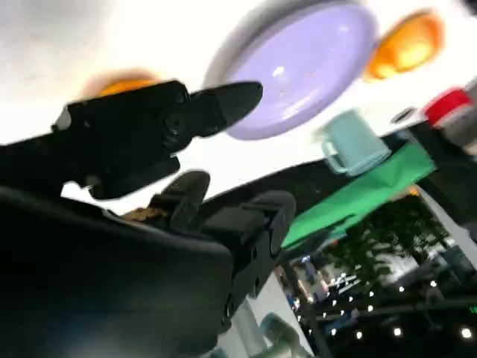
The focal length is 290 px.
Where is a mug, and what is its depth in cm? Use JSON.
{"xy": [360, 149], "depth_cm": 49.9}
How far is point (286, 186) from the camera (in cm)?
94.9
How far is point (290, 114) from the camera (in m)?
0.40
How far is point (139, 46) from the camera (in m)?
0.23
